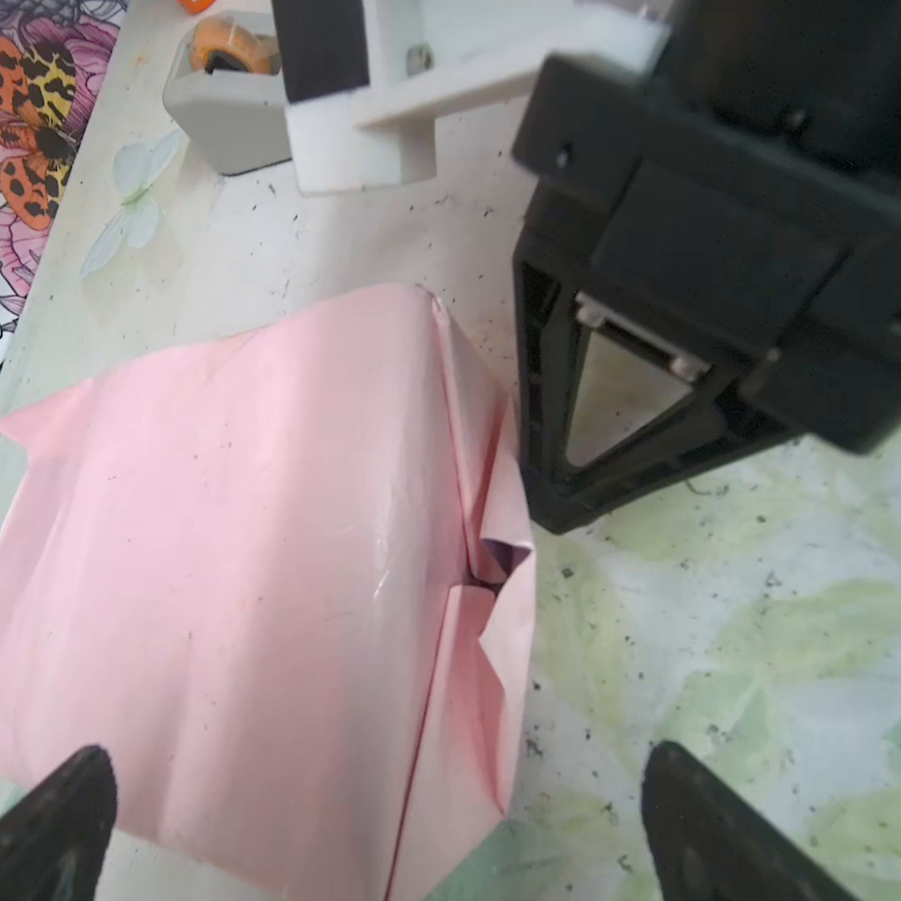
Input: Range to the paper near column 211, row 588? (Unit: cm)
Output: 15.1
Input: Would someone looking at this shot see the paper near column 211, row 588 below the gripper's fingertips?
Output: no
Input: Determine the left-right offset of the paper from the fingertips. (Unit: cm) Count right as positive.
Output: -4.5
